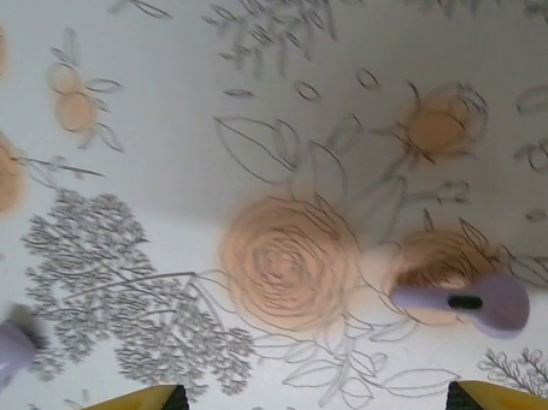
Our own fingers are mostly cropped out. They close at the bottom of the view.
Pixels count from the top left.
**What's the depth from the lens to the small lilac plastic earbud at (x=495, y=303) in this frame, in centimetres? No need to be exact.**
11

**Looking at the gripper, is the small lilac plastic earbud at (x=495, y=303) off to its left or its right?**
right

